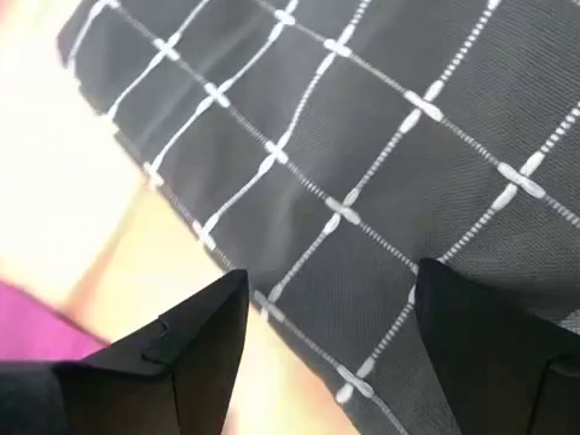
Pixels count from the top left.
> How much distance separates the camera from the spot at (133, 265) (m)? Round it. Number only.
0.15
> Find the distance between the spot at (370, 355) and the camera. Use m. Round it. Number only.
0.10
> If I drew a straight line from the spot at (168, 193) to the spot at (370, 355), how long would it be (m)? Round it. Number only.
0.09
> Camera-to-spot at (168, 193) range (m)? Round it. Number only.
0.15
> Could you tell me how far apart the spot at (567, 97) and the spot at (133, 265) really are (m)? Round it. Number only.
0.15
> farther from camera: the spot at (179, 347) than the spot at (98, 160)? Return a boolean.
False
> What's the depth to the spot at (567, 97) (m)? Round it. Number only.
0.09
